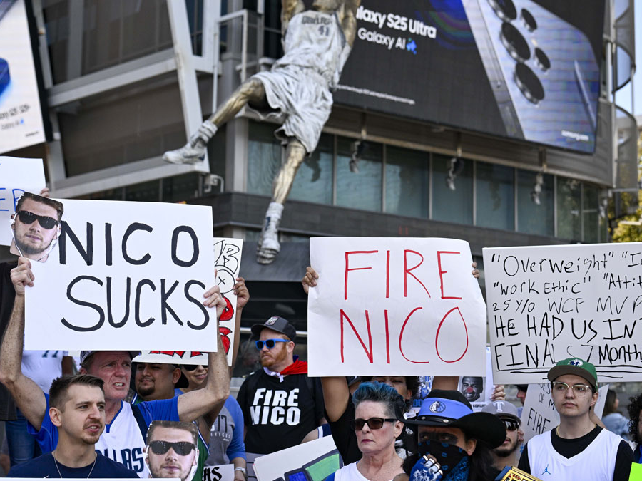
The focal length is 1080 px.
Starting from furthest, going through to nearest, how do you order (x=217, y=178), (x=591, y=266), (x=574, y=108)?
(x=574, y=108) → (x=217, y=178) → (x=591, y=266)

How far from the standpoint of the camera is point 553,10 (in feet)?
79.7

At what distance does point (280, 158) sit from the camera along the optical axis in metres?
21.2

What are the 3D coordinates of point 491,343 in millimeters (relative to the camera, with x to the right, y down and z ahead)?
(1067, 644, 6800)

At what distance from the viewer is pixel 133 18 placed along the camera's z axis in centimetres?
2224

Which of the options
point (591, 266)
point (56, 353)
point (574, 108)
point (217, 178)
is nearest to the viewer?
point (591, 266)

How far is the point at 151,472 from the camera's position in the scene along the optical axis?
4836mm

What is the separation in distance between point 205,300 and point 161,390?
3.81ft

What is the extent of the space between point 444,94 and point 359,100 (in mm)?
2280

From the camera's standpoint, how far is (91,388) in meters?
4.86

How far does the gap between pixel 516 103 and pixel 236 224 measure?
7.07 metres

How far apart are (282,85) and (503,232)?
739cm

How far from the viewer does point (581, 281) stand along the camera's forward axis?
6.76m

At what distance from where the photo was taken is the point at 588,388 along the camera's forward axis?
17.7ft

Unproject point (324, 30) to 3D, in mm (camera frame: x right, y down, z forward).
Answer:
(72, -3824, 19766)

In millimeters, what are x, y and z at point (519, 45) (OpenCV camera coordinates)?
(4293, -4208, 23419)

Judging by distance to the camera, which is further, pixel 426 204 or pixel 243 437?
pixel 426 204

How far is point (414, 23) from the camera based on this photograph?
21593 millimetres

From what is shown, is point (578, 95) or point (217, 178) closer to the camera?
point (217, 178)

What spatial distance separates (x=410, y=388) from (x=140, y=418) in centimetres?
187

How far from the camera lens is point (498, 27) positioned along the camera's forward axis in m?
23.1

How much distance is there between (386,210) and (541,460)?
57.2ft

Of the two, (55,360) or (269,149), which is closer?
(55,360)
